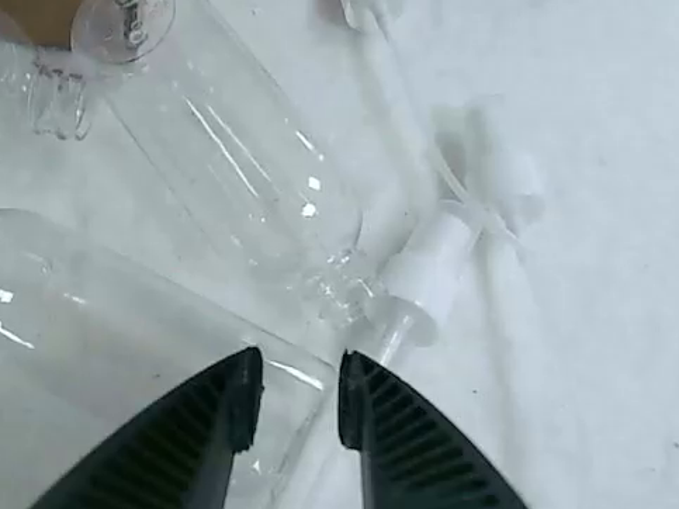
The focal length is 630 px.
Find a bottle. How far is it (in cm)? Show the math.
Pixel: (16, 297)
Edge pixels: (35, 386), (106, 250)
Apparent size = √((106 - 35)² + (386 - 250)²) = 153 px
Actual size ≈ 4.3 cm
Distance from the camera = focal length × actual size / apparent size = 630 × 4.3 / 153 = 17.7 cm
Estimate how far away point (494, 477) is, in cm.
9.9
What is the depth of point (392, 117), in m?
0.225
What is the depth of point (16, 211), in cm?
18.7
